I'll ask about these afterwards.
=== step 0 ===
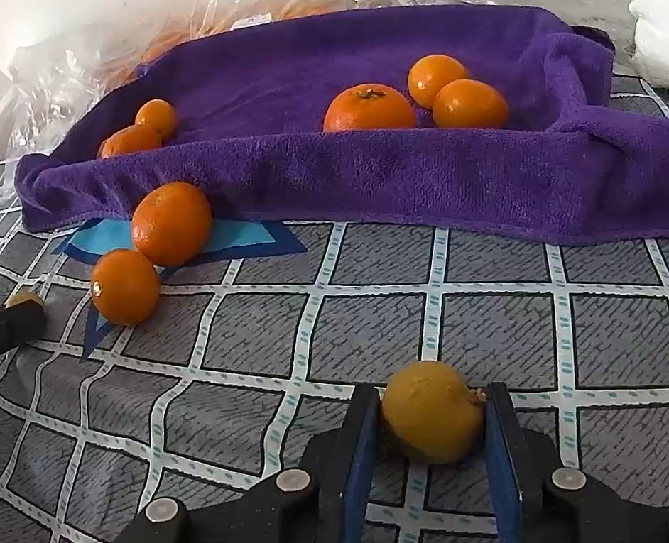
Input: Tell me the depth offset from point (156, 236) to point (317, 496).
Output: -10.2 cm
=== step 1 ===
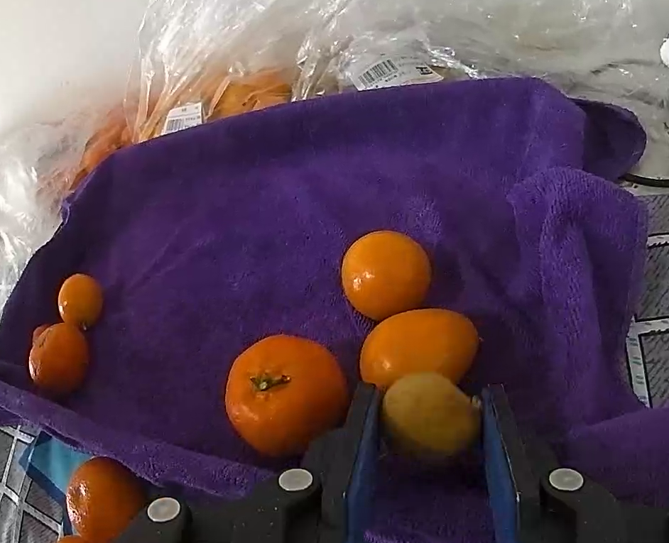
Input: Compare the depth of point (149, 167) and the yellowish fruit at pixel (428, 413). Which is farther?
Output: point (149, 167)
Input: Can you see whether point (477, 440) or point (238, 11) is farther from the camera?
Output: point (238, 11)
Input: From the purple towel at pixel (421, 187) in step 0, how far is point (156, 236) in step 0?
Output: 11.2 cm
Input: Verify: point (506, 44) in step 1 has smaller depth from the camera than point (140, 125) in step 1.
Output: yes
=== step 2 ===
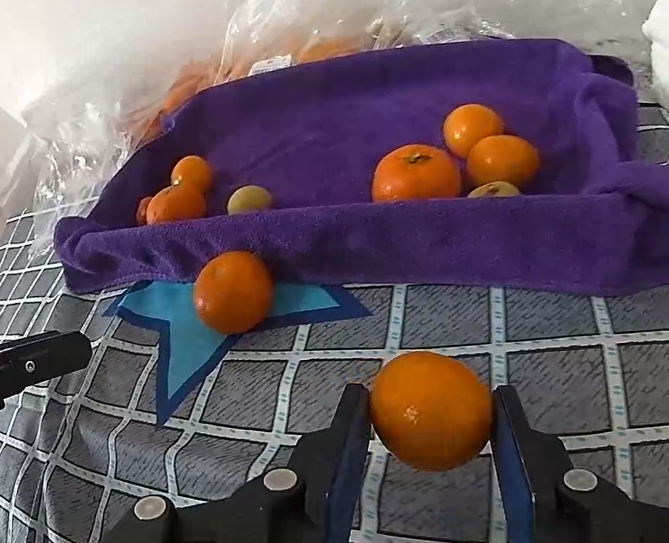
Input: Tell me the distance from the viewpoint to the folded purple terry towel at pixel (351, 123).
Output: 31.1 cm
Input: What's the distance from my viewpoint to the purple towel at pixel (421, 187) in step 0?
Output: 16.3 cm
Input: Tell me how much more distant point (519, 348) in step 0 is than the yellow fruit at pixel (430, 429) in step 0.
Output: 2.5 cm
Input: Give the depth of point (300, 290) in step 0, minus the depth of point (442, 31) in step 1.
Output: -7.8 cm
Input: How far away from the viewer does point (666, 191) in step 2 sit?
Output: 13.4 cm
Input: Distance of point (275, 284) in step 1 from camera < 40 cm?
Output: yes
